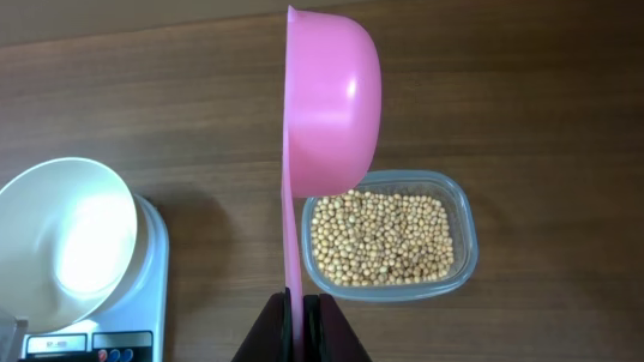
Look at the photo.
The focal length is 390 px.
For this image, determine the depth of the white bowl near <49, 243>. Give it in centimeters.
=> It's roughly 41.2cm from the lens.
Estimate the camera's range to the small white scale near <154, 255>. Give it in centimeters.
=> I'd say 41.8cm.
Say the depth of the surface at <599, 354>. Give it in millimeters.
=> The camera is 393mm from the surface at <599, 354>.
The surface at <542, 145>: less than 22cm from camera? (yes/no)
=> No.
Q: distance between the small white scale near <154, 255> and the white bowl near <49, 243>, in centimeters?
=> 11.7cm or so.
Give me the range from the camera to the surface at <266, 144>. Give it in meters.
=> I'd estimate 0.488m.
